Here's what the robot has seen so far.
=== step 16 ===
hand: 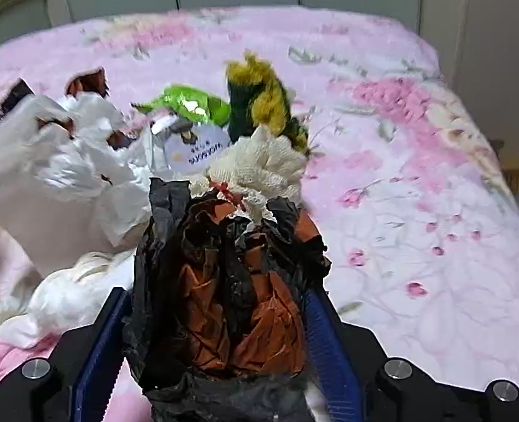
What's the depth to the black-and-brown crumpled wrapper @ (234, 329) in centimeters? 9.2cm
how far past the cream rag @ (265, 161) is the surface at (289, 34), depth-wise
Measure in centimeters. 22.3cm
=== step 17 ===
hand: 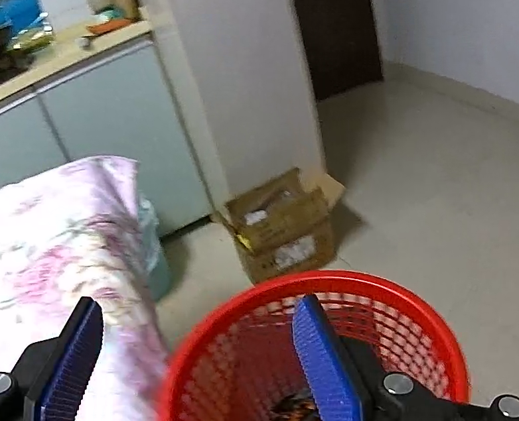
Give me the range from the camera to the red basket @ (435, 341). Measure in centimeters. 25.7cm
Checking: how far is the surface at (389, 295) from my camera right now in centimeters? 29.2cm
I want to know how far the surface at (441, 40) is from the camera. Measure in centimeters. 182.8cm
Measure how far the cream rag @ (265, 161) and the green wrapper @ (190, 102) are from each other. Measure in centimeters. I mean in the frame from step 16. 10.2cm
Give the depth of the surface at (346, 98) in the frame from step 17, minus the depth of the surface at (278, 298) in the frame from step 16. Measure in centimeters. 207.6cm
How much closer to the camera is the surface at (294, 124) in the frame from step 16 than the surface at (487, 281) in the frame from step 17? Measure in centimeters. 81.7cm
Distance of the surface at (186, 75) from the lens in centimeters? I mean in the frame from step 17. 99.9cm
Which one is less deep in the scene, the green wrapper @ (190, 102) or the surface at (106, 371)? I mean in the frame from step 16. the surface at (106, 371)
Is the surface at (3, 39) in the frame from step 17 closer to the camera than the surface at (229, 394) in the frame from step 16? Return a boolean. false
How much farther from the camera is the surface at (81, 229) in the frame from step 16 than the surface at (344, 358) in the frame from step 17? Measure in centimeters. 5.1cm
